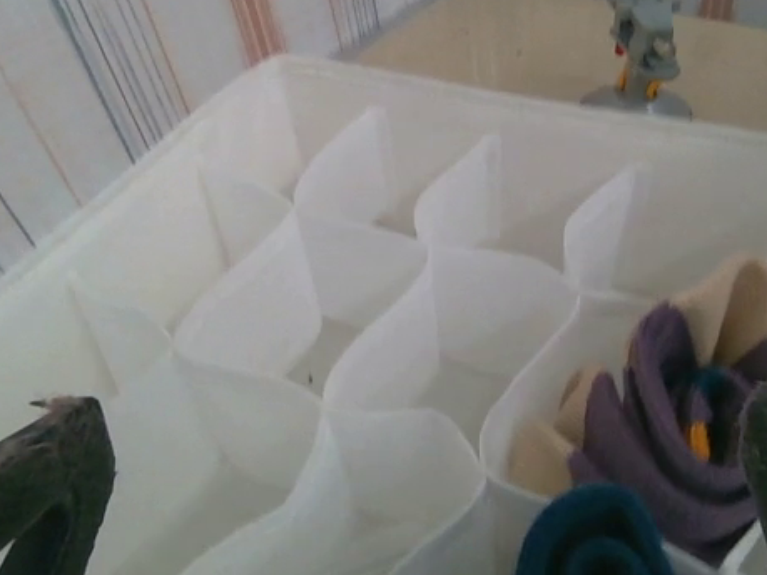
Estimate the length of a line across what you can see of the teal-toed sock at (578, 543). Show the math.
Physical size ≈ 3.0 cm
Endpoints: (523, 543), (660, 543)
Apparent size = 660 − 523 = 137 px
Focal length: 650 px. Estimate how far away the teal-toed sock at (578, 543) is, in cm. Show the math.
Depth = focal length × physical size / apparent size = 650 × 3.0 / 137 = 14.2 cm
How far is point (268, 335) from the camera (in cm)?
28.2
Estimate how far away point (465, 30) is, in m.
0.584
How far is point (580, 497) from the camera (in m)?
0.150
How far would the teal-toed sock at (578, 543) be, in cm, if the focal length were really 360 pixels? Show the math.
Depth = focal length × physical size / apparent size = 360 × 3.0 / 137 = 7.9 cm
